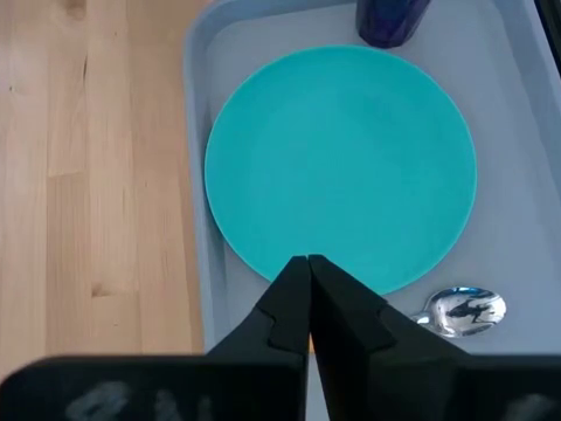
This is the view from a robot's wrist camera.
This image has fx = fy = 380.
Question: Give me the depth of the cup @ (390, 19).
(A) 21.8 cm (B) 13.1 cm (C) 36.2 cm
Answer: (C)

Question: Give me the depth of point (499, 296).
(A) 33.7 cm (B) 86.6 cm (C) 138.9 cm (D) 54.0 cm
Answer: (A)

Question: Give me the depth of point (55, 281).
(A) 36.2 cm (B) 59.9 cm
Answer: (A)

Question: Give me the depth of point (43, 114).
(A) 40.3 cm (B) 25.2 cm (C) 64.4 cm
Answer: (A)

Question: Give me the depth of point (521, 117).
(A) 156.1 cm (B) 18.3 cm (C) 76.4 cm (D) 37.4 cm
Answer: (D)

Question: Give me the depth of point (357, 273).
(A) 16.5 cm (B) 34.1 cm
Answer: (B)

